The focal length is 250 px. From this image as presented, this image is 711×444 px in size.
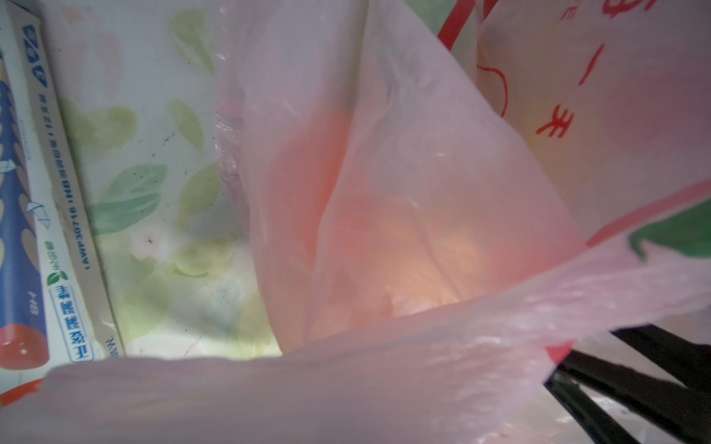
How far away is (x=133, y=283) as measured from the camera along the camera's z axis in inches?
5.71

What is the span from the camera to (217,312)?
164 millimetres

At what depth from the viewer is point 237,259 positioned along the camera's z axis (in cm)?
16.0

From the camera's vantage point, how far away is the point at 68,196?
4.80 inches

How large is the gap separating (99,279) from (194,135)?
0.294 feet

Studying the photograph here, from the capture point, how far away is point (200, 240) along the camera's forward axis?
151mm

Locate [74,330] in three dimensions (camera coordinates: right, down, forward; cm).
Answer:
(-14.3, 4.5, 13.0)

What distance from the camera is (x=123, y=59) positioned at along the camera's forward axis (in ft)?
0.40

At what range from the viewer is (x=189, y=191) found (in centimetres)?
14.4

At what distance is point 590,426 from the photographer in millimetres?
74

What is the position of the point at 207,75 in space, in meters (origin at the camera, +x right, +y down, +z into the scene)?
(-0.076, -0.083, 0.135)

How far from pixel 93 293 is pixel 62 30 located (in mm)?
119

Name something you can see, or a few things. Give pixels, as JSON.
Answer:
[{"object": "bag", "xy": [384, 192]}]

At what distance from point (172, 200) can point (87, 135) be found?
0.148ft

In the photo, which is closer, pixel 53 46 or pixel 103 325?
pixel 53 46
